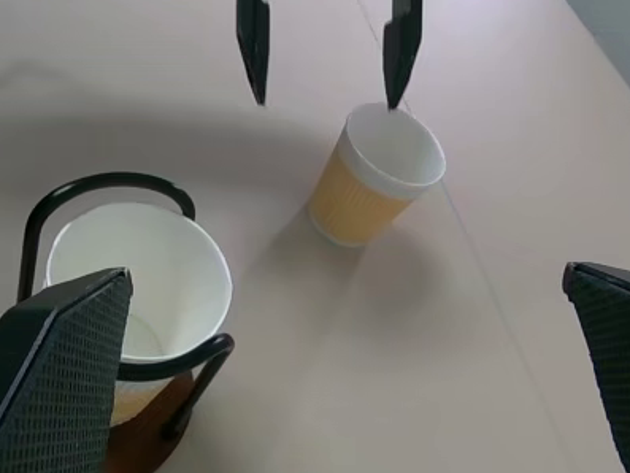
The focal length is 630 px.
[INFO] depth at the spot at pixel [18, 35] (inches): 16.9
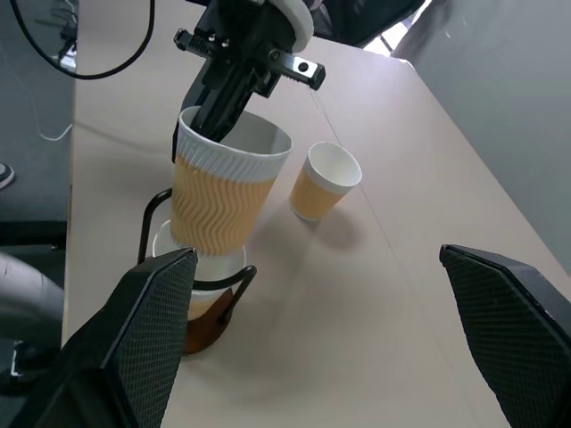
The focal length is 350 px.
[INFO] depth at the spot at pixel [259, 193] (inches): 8.6
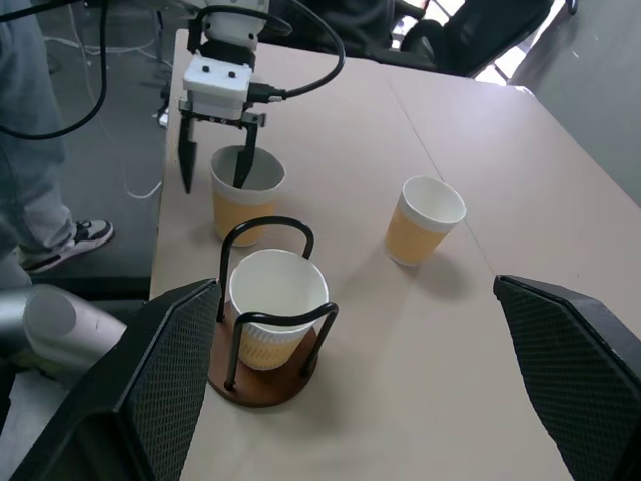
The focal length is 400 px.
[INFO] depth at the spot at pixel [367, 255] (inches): 18.1
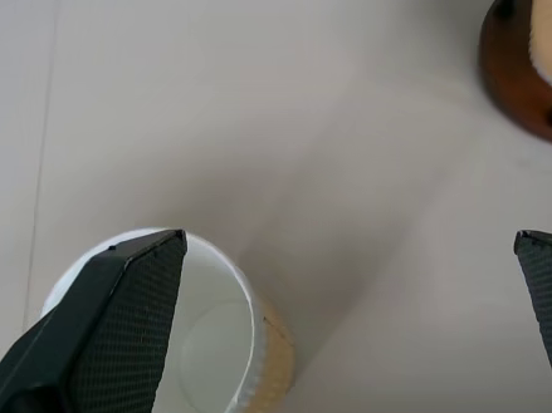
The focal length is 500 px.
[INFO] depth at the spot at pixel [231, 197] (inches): 10.1
